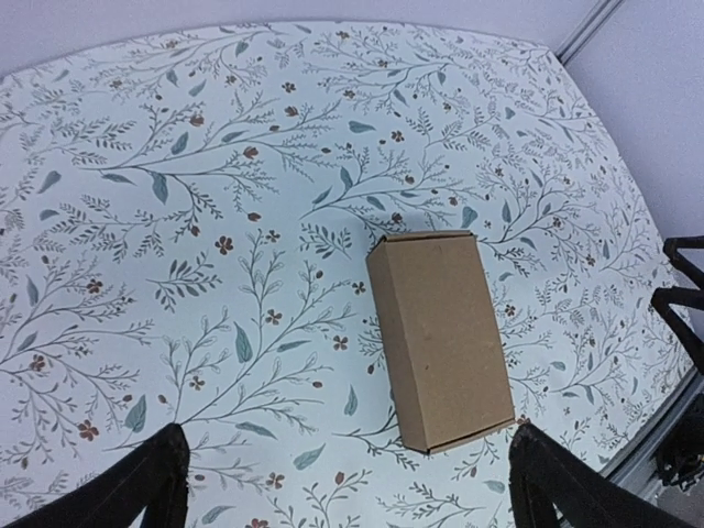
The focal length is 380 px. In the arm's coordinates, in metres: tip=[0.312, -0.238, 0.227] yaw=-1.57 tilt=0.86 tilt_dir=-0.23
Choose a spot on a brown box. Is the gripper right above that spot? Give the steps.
Brown box: pixel (441, 340)
Going straight down, the gripper lands at: (280, 419)
Gap right in the picture ≈ 0.122 m
Gap up in the picture ≈ 0.065 m
Picture right, in the arm's axes = (cos(yaw), sin(yaw)) = (cos(-1.57), sin(-1.57)) = (0.001, -1.000)
Picture up, in the arm's axes = (-sin(yaw), cos(yaw)) = (1.000, 0.001)
Move = gap right × picture right + gap up × picture up = 0.122 × (0.001, -1.000) + 0.065 × (1.000, 0.001) = (0.065, -0.122) m
Goal = tip + move = (0.312, -0.238) + (0.065, -0.122) = (0.377, -0.360) m
Length of the move = √(0.065² + (-0.122)²) = 0.138 m
Lined up (within 0.02 m)? 0.138 ≥ 0.02, so no
